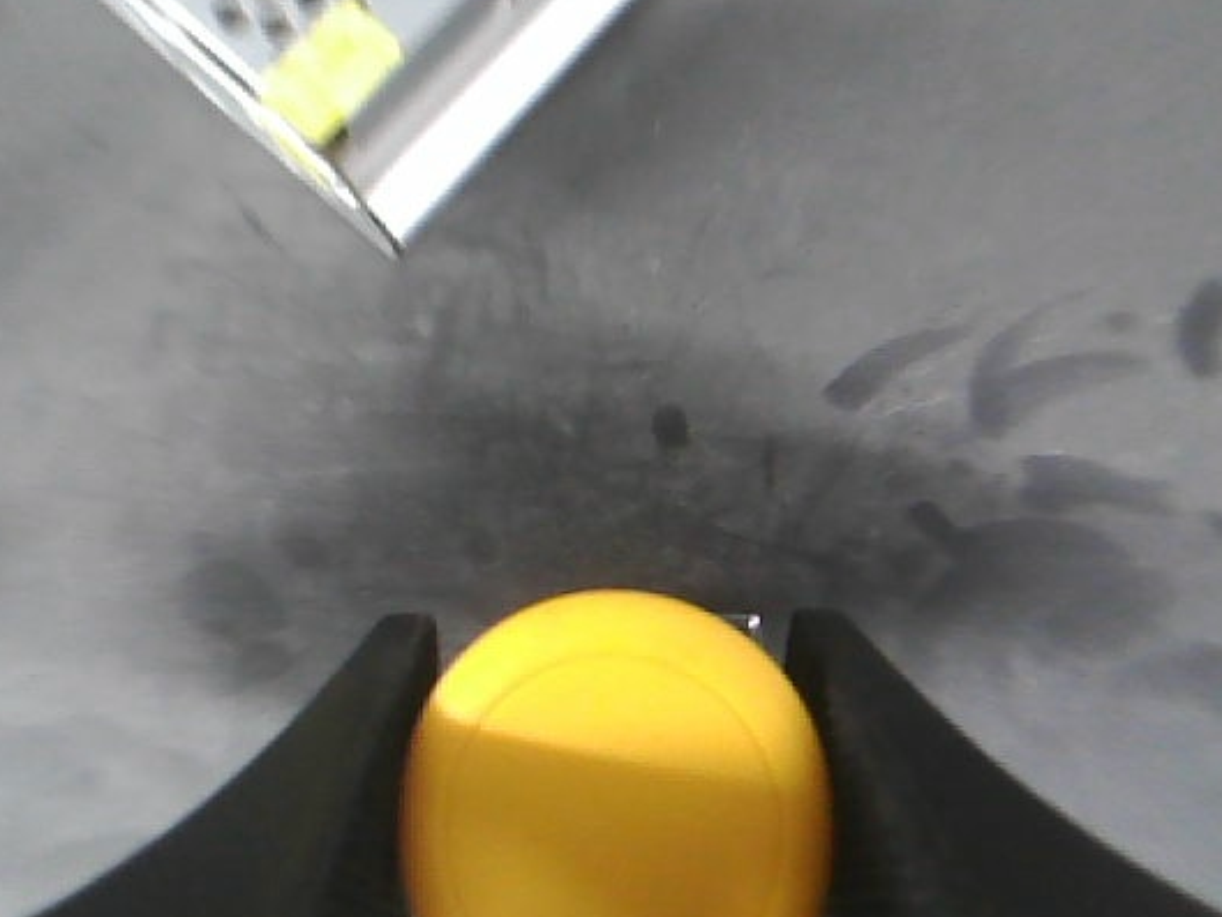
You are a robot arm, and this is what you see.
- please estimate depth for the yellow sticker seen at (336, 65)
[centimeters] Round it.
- 15 centimeters
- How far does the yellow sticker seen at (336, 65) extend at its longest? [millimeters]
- 19 millimeters
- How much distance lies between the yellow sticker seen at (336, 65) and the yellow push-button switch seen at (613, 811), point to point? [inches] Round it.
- 4 inches
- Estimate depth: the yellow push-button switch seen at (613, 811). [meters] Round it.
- 0.10 meters
